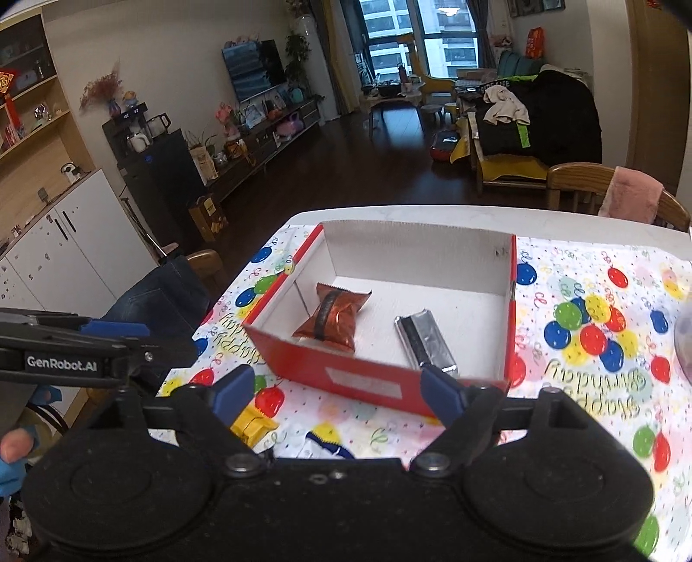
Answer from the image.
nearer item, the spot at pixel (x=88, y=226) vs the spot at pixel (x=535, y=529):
spot at pixel (x=535, y=529)
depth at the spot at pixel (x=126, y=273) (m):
1.77
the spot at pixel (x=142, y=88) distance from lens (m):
1.86
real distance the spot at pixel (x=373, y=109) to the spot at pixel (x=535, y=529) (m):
3.86
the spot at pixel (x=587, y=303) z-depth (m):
0.37
